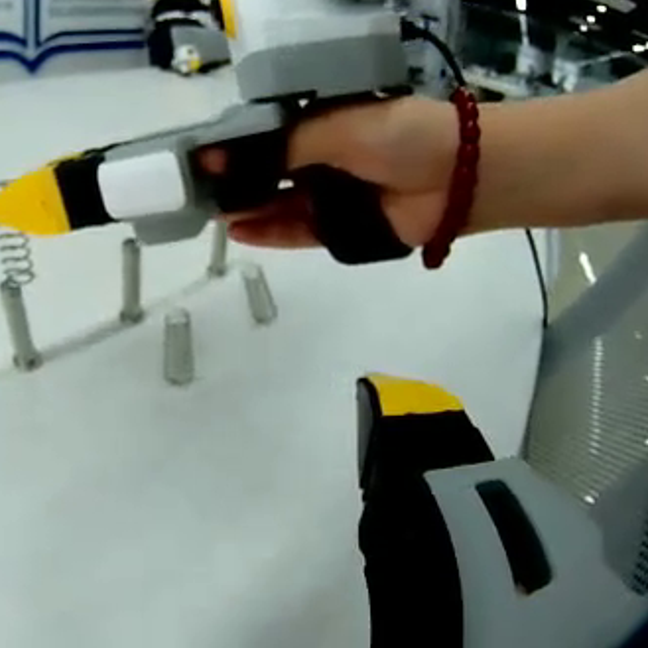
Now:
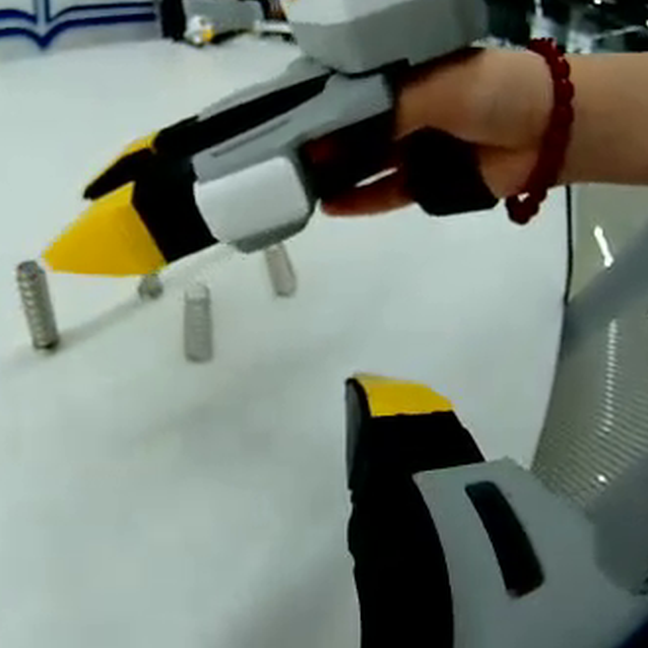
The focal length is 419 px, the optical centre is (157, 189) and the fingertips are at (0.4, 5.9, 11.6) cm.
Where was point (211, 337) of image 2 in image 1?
[192, 359]
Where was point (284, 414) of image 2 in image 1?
[265, 433]
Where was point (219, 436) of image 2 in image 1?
[203, 451]
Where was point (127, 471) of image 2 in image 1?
[111, 484]
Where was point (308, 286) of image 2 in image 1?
[288, 315]
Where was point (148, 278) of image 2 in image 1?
[130, 304]
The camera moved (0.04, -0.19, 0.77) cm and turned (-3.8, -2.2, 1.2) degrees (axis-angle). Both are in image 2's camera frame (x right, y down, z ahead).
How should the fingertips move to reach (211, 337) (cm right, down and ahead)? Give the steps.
Same point in image 1: (192, 359)
Lens distortion: too large to triangulate
Depth: about 22.9 cm
Right of the camera: about 3.1 cm
Down from the camera: about 8.5 cm
From the fingertips = (right, down, depth) - fingertips = (3.1, 8.5, 22.9) - (0.4, 5.9, 11.6) = (2.7, 2.6, 11.3) cm
Between the fingers? no
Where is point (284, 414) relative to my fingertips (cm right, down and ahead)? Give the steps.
Same point in image 1: (265, 433)
Lens distortion: too large to triangulate
Depth: about 17.9 cm
Right of the camera: about 6.3 cm
Down from the camera: about 11.2 cm
From the fingertips = (right, down, depth) - fingertips = (6.3, 11.2, 17.9) - (0.4, 5.9, 11.6) = (5.9, 5.3, 6.3) cm
Between the fingers? no
